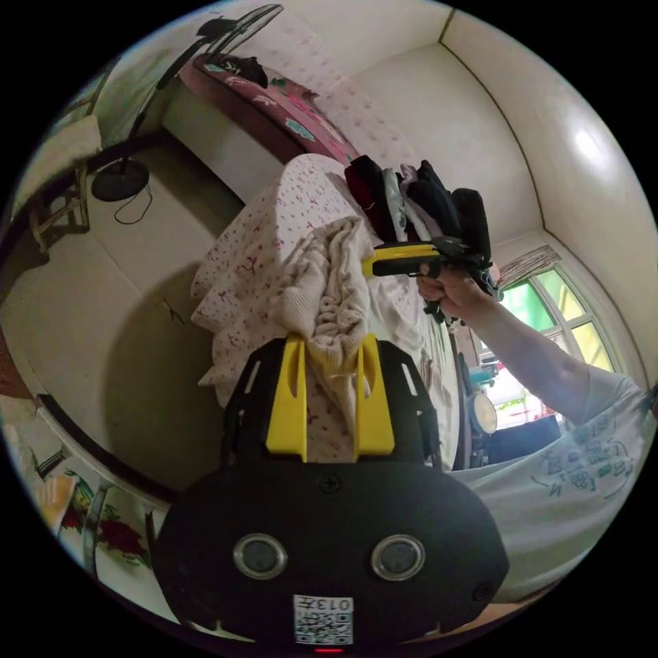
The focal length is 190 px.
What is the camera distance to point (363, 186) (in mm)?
399
